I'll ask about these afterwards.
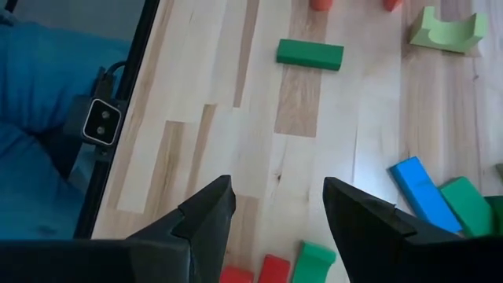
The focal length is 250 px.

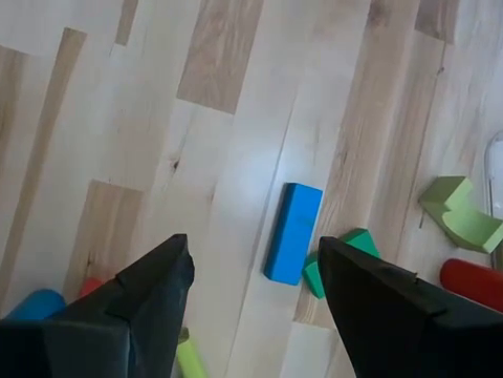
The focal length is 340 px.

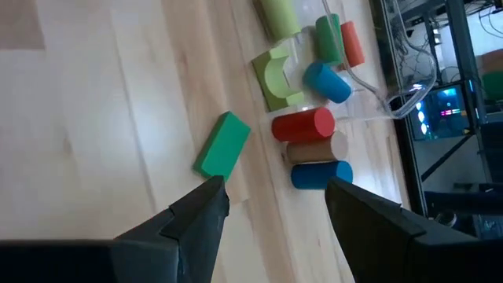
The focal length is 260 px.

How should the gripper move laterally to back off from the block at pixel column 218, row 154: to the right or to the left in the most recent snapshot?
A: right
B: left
A: right
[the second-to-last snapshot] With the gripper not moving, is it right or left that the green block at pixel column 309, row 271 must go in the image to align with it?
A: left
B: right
A: left
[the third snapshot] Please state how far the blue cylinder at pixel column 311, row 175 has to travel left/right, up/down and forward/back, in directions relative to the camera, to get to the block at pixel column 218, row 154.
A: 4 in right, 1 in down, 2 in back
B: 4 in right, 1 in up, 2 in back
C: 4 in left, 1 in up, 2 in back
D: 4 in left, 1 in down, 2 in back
C: 4 in left, 1 in up, 2 in back
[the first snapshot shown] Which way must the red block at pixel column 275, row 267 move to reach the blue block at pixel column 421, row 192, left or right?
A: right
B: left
A: right
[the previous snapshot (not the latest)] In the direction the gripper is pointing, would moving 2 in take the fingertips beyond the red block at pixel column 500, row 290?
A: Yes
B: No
B: No
